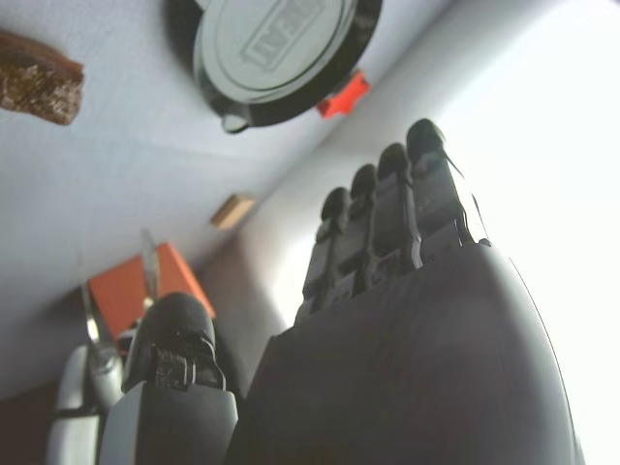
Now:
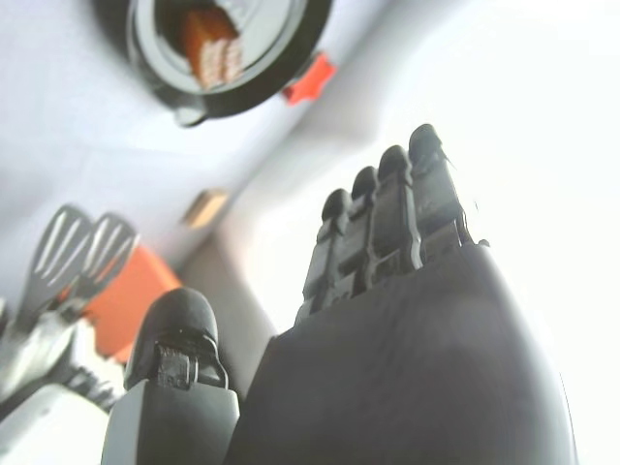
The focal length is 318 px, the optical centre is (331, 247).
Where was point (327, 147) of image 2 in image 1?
[354, 160]
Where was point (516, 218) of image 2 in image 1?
[536, 241]
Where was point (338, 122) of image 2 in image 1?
[367, 137]
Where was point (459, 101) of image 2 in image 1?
[486, 124]
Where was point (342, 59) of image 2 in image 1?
[376, 79]
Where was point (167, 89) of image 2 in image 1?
[220, 98]
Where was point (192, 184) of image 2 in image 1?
[224, 187]
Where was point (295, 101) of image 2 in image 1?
[329, 115]
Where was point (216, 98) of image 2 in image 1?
[260, 107]
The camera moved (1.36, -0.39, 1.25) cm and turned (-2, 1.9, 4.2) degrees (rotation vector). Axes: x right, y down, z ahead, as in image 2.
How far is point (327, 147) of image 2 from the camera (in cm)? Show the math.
In image 1: (354, 160)
Lens distortion: small
Corrected for the turn = (354, 160) rotated by (2, -1.9, -4.2) degrees = (337, 147)
Shift in x = 337 - 327 = 10 px
Pixels from centre = 337 - 331 = 6 px
Depth = (focal length × move right - pixels from centre × move ahead) / shift = (318 × 1.36 - 6 × 1.25) / 10 = (432.48 - 7.5) / 10 = 424.98 / 10 = 42.5 cm
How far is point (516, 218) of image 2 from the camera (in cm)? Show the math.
In image 1: (536, 241)
Lens distortion: small
Corrected for the turn = (536, 241) rotated by (2, -1.9, -4.2) degrees = (520, 216)
Shift in x = 520 - 516 = 4 px, too small to triangulate
Depth by eye ≈ 38.3 cm
